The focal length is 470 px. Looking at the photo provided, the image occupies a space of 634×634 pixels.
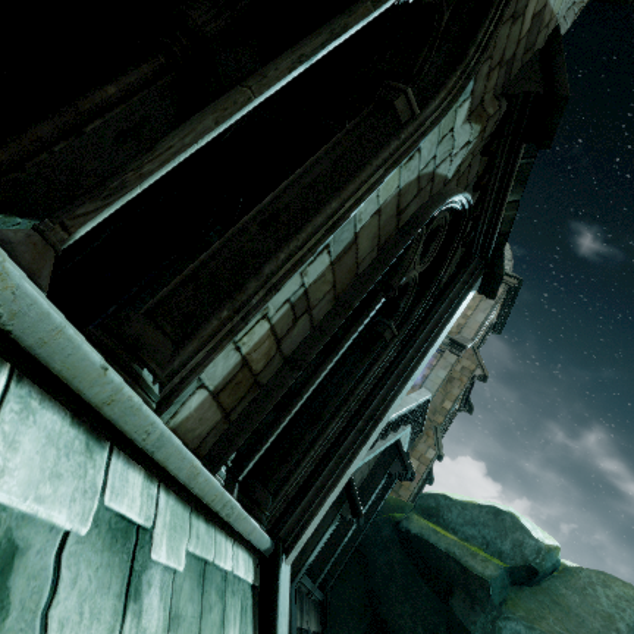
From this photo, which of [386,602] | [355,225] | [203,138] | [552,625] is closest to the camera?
[203,138]

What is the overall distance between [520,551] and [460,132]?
12.5 metres

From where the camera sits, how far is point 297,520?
5728mm

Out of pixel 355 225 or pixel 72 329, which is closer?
pixel 72 329

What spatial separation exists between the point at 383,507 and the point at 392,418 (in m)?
7.93

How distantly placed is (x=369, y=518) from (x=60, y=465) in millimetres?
15978

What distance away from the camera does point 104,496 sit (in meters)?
2.17

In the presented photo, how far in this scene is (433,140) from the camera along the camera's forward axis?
162 inches

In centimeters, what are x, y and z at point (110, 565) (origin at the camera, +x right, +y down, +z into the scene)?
(-93, 111, 222)

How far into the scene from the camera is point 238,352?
3.14 metres

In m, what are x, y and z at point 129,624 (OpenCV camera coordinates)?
(-0.89, 1.45, 2.37)

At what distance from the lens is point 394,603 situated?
49.4 feet

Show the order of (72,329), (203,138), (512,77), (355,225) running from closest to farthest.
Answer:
(72,329) < (203,138) < (355,225) < (512,77)

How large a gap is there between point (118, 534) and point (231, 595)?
2315 mm

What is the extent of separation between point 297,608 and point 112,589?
9.55 meters

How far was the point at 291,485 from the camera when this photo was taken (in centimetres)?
531

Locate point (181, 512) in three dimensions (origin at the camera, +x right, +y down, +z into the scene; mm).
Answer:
(-872, 1248, 3145)

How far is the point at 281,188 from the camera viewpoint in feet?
10.2

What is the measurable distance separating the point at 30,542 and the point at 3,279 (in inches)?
37.4

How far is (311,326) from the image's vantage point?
12.9 feet

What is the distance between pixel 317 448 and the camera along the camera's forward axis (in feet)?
18.0

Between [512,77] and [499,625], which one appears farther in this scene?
[499,625]

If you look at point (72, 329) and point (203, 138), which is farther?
point (203, 138)
